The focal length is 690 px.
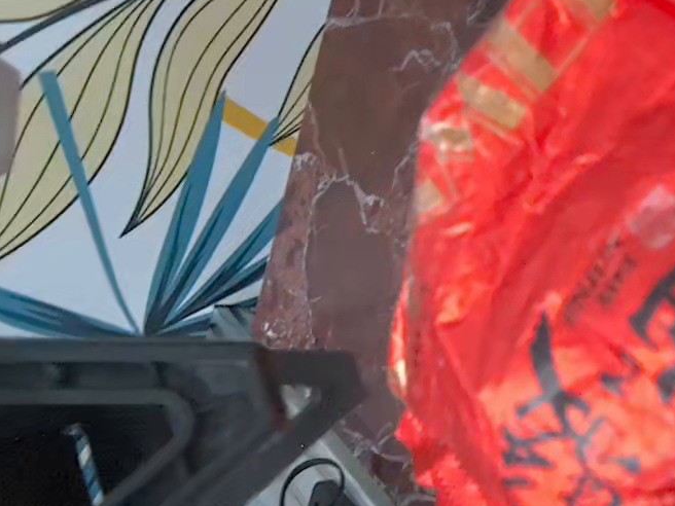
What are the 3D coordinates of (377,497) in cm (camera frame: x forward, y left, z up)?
(41.3, -2.6, -13.1)

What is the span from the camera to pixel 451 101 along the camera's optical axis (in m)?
0.106

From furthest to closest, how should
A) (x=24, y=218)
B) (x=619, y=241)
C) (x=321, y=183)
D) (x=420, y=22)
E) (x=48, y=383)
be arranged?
(x=24, y=218) → (x=321, y=183) → (x=420, y=22) → (x=48, y=383) → (x=619, y=241)

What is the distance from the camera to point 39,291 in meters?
0.570

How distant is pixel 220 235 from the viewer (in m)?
0.611

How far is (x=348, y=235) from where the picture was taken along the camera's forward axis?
1.524ft

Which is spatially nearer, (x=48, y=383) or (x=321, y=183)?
(x=48, y=383)

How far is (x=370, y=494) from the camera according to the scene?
41.8 centimetres

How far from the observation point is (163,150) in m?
0.568

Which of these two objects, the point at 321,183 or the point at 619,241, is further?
the point at 321,183

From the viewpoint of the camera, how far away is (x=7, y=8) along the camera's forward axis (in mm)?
501

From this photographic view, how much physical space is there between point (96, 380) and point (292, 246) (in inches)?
15.67

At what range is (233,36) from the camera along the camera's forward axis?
560 mm

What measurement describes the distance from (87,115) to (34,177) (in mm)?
50

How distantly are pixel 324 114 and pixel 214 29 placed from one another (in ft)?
0.359

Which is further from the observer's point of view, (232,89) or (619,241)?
(232,89)

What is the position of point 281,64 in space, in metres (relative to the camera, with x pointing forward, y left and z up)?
(0.581, 0.036, 0.137)

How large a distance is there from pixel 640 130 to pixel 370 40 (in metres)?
0.398

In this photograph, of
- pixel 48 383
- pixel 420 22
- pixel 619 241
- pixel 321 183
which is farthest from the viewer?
pixel 321 183

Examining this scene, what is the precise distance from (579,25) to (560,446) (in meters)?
0.053

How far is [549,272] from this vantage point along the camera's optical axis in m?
0.081

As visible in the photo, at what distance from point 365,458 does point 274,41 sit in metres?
0.308

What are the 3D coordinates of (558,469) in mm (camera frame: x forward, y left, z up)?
(74, -24, -23)
